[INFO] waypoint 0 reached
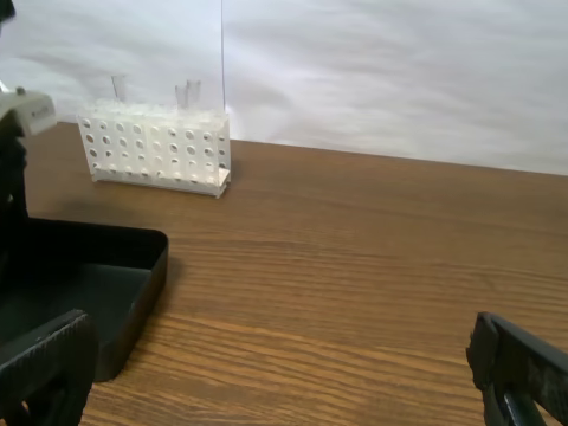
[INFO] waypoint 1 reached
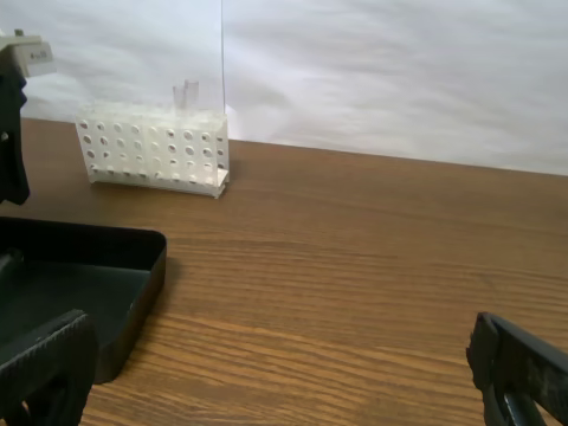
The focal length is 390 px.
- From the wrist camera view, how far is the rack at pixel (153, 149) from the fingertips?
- roughly 42.4 centimetres
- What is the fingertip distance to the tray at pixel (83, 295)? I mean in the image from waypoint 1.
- approx 30.1 centimetres
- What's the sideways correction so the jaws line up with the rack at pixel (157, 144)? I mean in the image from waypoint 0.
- Best guess: 15.9 centimetres to the left.
